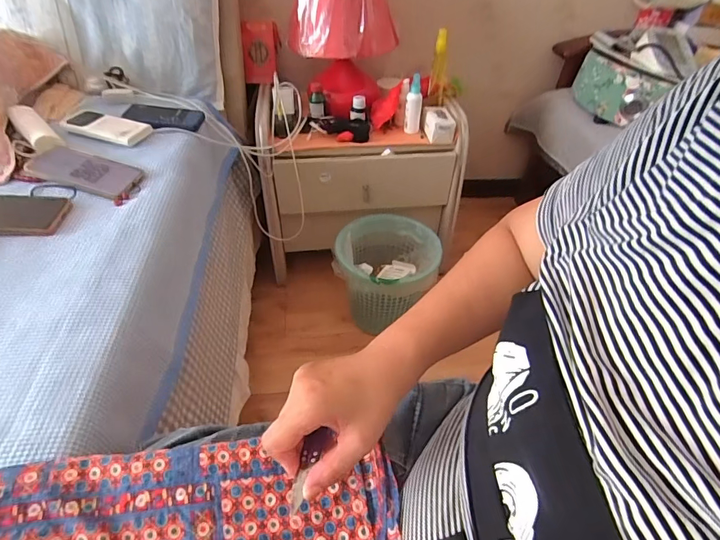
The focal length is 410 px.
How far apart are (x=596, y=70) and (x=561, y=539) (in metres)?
1.121

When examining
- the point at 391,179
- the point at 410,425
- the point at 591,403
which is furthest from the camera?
the point at 391,179

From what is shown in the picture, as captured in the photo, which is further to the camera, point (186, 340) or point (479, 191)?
point (479, 191)

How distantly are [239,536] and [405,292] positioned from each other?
666mm

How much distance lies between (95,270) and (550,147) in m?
1.126

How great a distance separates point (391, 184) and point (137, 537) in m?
0.865

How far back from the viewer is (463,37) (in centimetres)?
122.6

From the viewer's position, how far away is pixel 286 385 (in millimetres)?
953

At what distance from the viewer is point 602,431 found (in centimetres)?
19.7

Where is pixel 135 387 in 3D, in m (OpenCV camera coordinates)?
(-0.263, 0.138, 0.485)

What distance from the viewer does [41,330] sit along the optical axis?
1.530 feet

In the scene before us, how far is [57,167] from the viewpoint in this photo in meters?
0.651

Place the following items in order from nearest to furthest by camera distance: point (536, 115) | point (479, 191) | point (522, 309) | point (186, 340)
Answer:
point (522, 309), point (186, 340), point (536, 115), point (479, 191)

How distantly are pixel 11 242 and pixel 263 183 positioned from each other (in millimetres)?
528

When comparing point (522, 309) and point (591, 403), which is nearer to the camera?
point (591, 403)

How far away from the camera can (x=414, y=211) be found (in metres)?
1.088

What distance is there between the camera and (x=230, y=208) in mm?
916

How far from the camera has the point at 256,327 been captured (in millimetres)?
1101

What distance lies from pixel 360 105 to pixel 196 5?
0.408 metres

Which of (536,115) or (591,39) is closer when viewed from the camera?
(591,39)

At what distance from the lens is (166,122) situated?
0.803 m

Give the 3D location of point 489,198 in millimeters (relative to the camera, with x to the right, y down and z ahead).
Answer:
(471, -259, 1502)

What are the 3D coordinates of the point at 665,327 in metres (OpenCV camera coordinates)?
(0.150, 0.028, 0.204)
